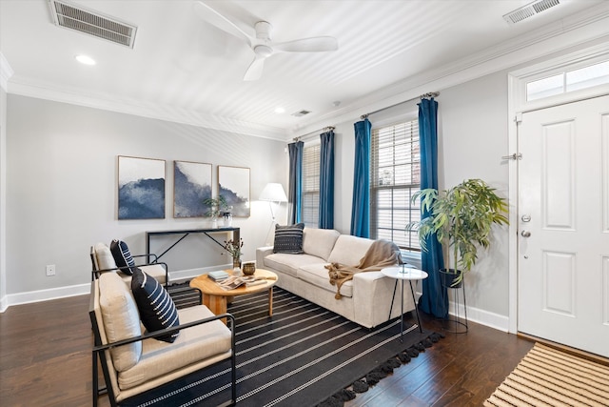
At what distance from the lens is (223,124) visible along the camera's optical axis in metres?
5.08

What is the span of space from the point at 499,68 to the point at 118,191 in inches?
202

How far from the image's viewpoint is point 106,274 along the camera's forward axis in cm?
176

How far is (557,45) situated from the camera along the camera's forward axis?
2.44 metres

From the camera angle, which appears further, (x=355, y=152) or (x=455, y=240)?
(x=355, y=152)

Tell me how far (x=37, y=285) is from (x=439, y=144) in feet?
18.0

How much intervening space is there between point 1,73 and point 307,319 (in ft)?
14.8

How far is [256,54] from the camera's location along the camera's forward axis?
2.58 metres

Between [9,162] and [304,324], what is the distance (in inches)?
166

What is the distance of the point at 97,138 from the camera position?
4.02 meters

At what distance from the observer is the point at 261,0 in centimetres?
212

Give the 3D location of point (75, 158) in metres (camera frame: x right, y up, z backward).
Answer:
(-3.24, 0.63, -3.86)

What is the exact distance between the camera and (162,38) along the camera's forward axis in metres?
2.61

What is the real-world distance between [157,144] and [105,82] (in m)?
1.09

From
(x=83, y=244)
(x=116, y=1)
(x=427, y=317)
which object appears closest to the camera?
(x=116, y=1)

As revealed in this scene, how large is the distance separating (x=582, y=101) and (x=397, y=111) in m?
1.83

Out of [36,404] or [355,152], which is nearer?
[36,404]

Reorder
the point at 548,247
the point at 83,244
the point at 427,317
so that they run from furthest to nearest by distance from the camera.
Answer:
1. the point at 83,244
2. the point at 427,317
3. the point at 548,247

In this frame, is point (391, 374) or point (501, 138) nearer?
point (391, 374)

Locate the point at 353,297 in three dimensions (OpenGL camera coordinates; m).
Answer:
(0.51, -0.99, -2.85)

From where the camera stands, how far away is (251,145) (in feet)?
18.0

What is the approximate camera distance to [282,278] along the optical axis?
4.00 metres

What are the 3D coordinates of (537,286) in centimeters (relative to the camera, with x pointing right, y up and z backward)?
(220, -78, -257)
